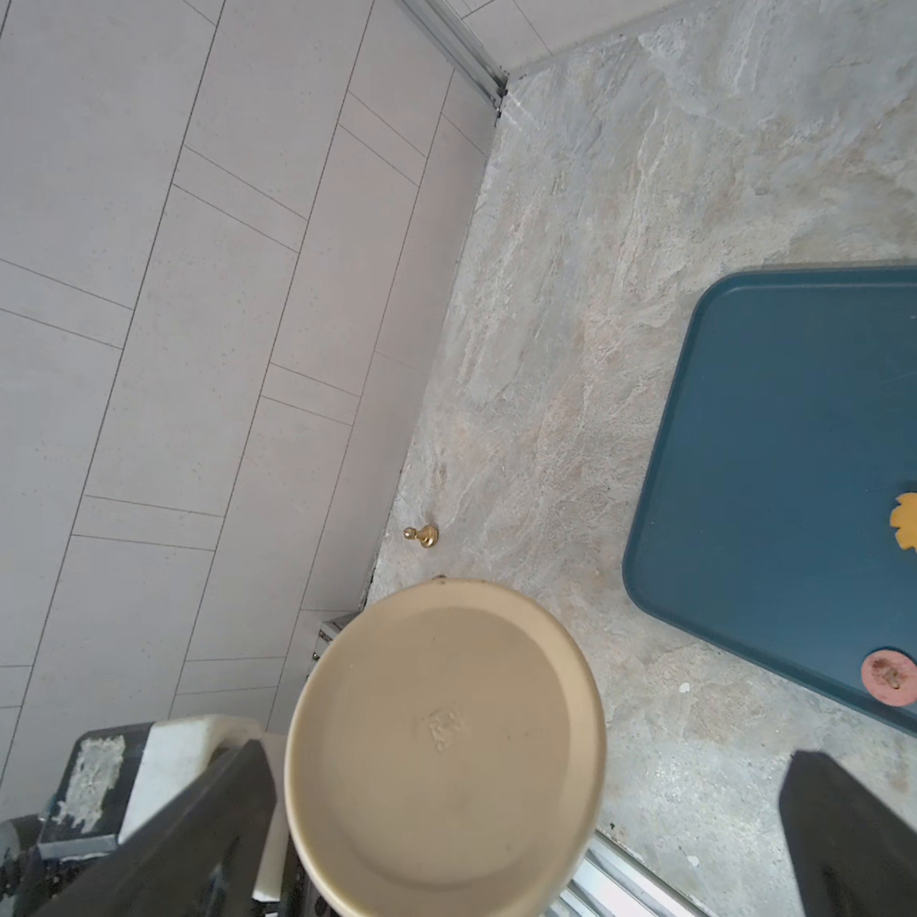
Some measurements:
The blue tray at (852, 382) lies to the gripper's right.
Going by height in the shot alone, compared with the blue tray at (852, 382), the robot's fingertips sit lower.
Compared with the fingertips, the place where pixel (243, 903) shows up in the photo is lower.
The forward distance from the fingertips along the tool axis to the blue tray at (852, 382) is 12 in.
